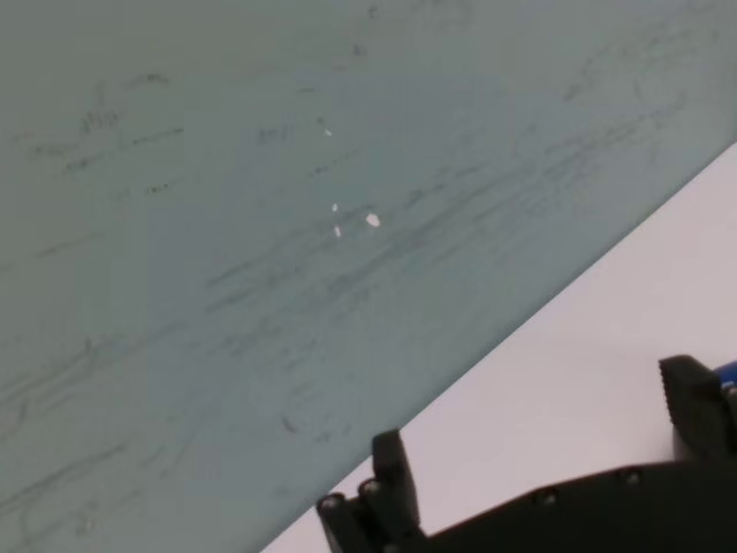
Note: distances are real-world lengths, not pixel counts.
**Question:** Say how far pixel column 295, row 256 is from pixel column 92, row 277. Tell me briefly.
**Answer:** Looks like 107 mm.

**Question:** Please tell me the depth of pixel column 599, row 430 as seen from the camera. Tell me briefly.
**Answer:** Pixel column 599, row 430 sits about 355 mm away.

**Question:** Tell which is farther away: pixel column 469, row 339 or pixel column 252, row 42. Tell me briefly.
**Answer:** Pixel column 469, row 339, I'd say.

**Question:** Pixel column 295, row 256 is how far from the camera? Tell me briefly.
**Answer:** Pixel column 295, row 256 sits about 382 mm away.

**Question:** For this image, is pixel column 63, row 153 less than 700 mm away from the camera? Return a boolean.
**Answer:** true

